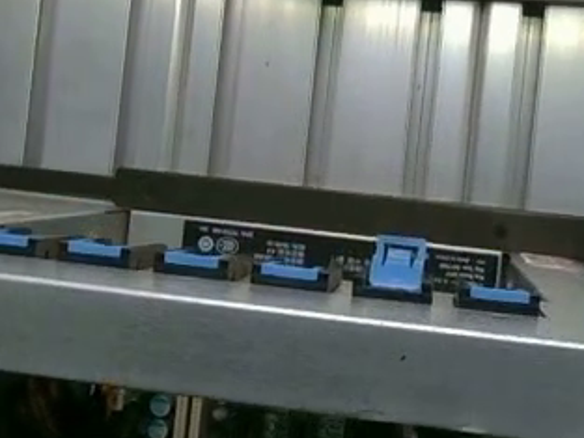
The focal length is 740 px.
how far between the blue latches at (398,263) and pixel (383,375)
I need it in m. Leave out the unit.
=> 0.038
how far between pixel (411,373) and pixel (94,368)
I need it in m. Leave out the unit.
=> 0.055
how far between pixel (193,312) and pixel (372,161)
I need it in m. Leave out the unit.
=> 0.173
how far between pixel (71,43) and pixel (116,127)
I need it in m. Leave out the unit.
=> 0.041
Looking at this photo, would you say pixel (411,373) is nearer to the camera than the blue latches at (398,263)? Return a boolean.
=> True
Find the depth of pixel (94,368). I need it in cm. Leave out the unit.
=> 13.3
